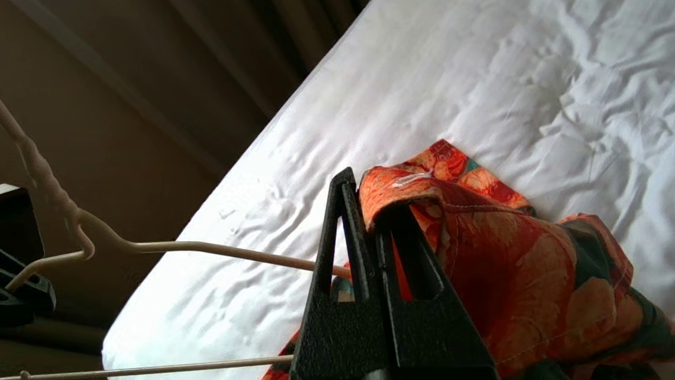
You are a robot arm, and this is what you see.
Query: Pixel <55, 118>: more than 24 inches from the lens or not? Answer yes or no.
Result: Yes.
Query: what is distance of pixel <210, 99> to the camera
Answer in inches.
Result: 61.1 inches.
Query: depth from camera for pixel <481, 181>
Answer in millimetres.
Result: 496 millimetres.
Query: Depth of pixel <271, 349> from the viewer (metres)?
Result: 0.504 metres.
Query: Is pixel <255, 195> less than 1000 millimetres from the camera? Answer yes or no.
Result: Yes.
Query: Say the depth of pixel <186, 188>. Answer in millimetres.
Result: 1636 millimetres.
